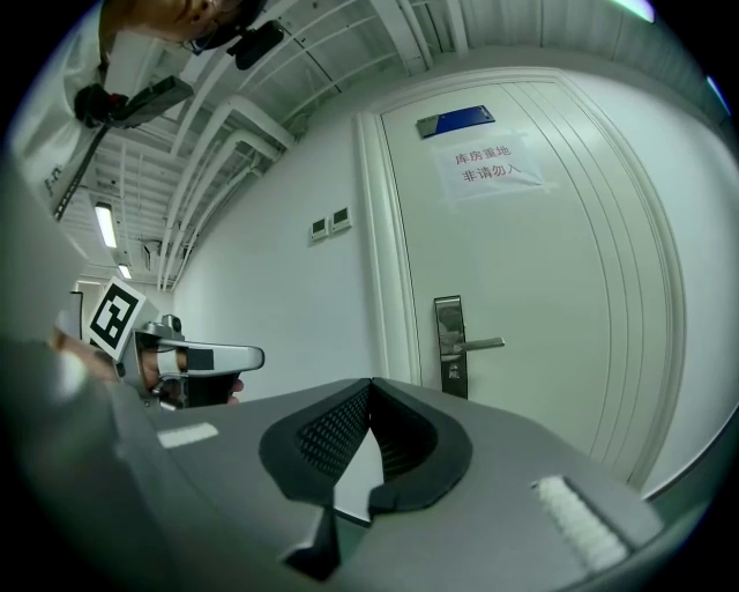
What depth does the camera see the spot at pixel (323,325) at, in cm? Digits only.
64.3

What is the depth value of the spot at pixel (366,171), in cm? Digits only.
57.3

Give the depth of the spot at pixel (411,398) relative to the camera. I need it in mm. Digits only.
82

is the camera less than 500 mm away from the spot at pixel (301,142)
no

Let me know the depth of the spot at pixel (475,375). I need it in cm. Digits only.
39.7

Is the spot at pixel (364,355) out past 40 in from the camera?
no

